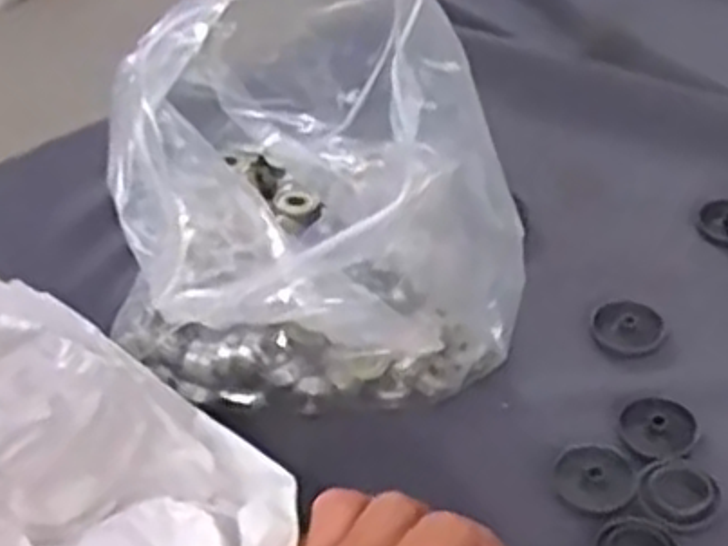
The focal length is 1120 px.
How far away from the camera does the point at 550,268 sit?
0.551 metres

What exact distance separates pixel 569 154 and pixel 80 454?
0.323 meters

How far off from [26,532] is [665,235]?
13.74 inches

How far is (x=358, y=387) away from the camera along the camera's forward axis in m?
0.486

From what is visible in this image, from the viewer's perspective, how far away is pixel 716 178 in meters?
0.612

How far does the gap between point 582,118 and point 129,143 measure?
10.98 inches

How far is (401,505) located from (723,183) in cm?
30.5

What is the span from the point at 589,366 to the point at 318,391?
126 millimetres

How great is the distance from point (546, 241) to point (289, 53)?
0.515 ft

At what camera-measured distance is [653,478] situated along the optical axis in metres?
0.454

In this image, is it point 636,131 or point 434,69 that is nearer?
point 434,69

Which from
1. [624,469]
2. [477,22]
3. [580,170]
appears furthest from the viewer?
[477,22]

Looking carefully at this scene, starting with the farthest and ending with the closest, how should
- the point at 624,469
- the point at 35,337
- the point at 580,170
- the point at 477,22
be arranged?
the point at 477,22, the point at 580,170, the point at 624,469, the point at 35,337

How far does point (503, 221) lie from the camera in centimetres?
47.8

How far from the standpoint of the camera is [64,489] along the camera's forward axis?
1.299 ft

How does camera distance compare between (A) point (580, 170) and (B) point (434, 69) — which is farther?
(A) point (580, 170)

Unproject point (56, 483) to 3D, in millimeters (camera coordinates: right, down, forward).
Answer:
(-108, 74, 393)

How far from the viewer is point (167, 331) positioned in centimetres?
48.9

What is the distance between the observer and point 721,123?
628 mm

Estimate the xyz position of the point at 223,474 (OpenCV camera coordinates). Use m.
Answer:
(-0.057, 0.081, 0.448)

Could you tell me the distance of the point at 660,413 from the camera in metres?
0.478

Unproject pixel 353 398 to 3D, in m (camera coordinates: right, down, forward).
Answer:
(-0.005, 0.055, 0.487)
